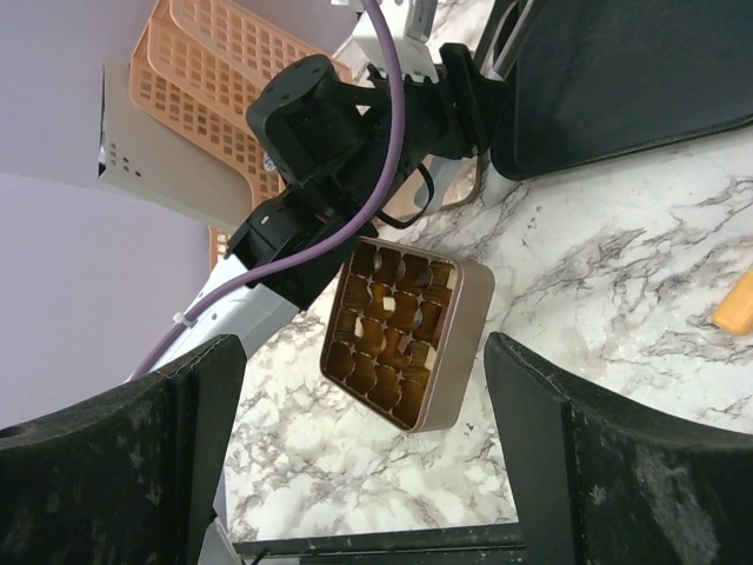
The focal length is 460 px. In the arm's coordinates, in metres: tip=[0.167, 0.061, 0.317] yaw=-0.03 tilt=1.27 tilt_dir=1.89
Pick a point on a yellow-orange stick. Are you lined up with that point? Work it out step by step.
Yellow-orange stick: at (735, 301)
Spot straight below the gripper: (673, 374)
Offset right in the picture: about 0.051 m
Offset up in the picture: about 0.046 m
Picture right, in the arm's axes = (cos(yaw), sin(yaw)) = (cos(-0.03), sin(-0.03)) = (1.000, -0.030)
Picture up, in the arm's axes = (-sin(yaw), cos(yaw)) = (0.030, 1.000)
Move = offset right * picture right + offset up * picture up = 0.051 * (1.000, -0.030) + 0.046 * (0.030, 1.000) = (0.052, 0.044) m
New position = tip + move = (0.167, 0.061) + (0.052, 0.044) = (0.219, 0.105) m
Distance to move = sqrt(0.052^2 + 0.044^2) = 0.068 m
Lined up (within 0.02 m)? 0.068 >= 0.02, so no
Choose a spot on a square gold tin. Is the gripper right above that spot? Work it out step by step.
Square gold tin: at (405, 341)
Spot straight below the gripper: (673, 374)
Offset right in the picture: about -0.248 m
Offset up in the picture: about 0.047 m
Picture right, in the arm's axes = (cos(yaw), sin(yaw)) = (cos(-0.03), sin(-0.03)) = (1.000, -0.030)
Picture up, in the arm's axes = (-sin(yaw), cos(yaw)) = (0.030, 1.000)
Move = offset right * picture right + offset up * picture up = -0.248 * (1.000, -0.030) + 0.047 * (0.030, 1.000) = (-0.247, 0.054) m
New position = tip + move = (0.167, 0.061) + (-0.247, 0.054) = (-0.080, 0.115) m
Distance to move = sqrt((-0.247)^2 + 0.054^2) = 0.253 m
Lined up (within 0.02 m)? 0.253 >= 0.02, so no
